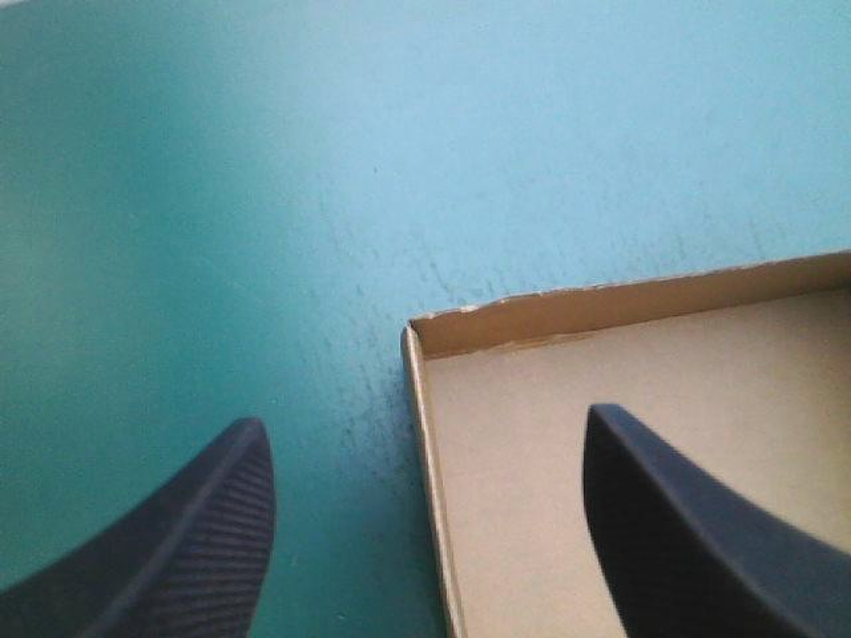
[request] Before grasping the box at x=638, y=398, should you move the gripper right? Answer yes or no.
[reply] Yes.
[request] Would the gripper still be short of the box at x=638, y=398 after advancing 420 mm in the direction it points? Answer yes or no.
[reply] No.
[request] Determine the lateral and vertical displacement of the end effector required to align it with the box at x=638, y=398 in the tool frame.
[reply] 125 mm to the right / 121 mm down.
